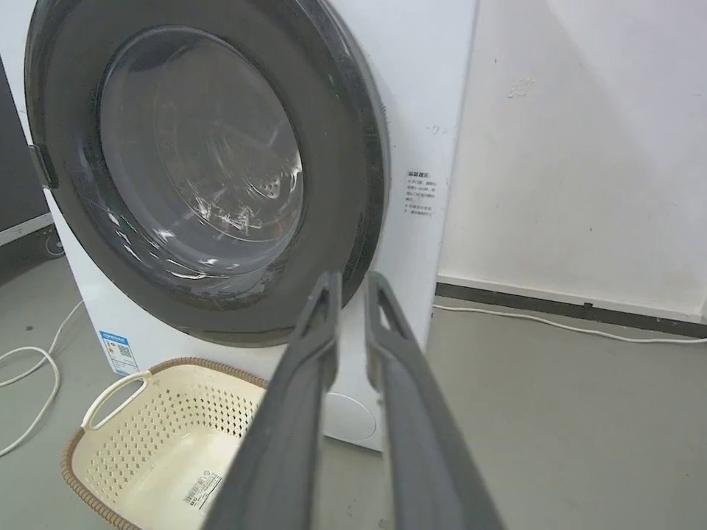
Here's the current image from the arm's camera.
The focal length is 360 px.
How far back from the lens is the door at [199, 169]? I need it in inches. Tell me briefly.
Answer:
The range from the camera to the door at [199, 169] is 19.3 in.
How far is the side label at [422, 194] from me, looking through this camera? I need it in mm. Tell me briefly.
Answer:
The z-distance from the camera to the side label at [422, 194] is 375 mm.
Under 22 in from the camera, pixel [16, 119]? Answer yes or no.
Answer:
No.
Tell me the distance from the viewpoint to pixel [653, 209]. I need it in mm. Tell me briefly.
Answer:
In this image, the depth of pixel [653, 209] is roughly 799 mm.
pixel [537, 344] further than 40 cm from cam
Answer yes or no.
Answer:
Yes.
